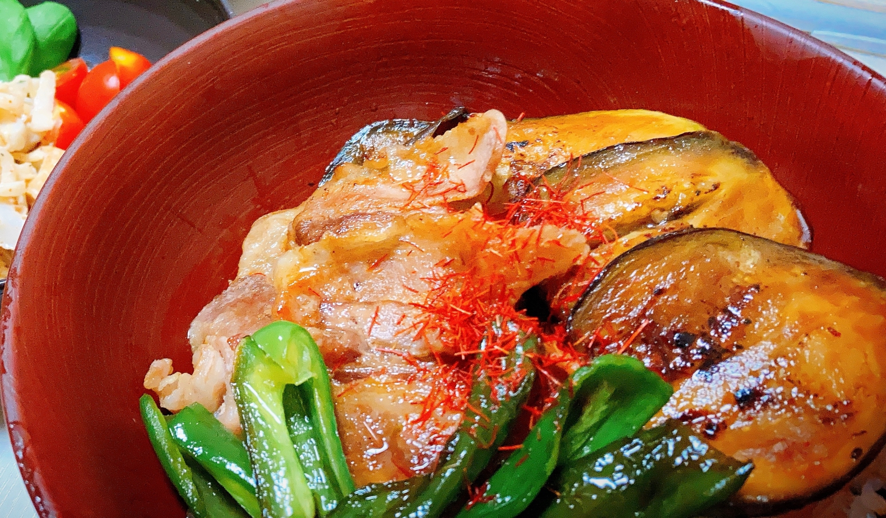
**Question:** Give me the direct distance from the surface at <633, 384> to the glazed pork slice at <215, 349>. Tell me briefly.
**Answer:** They're about 7.8 cm apart.

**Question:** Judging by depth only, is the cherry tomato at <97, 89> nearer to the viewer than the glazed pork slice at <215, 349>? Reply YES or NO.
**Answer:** NO.

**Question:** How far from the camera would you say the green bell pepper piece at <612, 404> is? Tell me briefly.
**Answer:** I'd say 11.7 cm.

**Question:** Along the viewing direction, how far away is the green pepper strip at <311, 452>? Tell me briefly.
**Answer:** Looks like 11.7 cm.

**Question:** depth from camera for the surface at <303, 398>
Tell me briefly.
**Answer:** Maybe 12.2 cm.

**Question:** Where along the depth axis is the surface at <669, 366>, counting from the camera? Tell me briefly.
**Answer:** Estimated at 12.3 cm.

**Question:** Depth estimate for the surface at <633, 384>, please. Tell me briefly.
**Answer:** 11.5 cm, roughly.

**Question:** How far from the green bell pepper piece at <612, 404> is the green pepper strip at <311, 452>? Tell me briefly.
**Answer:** Somewhere around 5.1 cm.

